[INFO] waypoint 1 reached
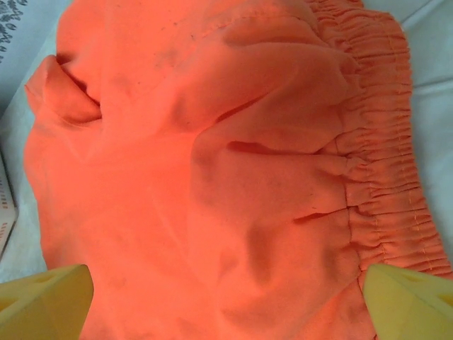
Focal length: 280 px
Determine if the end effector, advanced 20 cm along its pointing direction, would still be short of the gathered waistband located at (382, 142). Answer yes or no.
no
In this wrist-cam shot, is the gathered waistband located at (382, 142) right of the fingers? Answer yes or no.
yes
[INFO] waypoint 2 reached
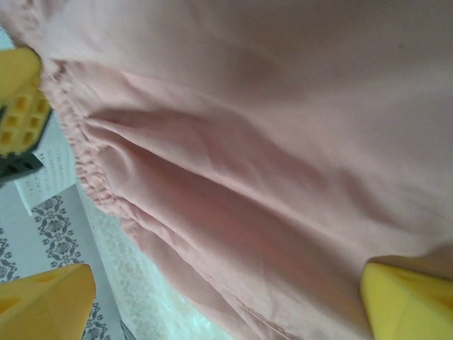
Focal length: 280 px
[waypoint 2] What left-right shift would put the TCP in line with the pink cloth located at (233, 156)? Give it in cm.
right by 0.3 cm
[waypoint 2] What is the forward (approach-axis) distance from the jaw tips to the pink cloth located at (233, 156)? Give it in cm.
4.1 cm
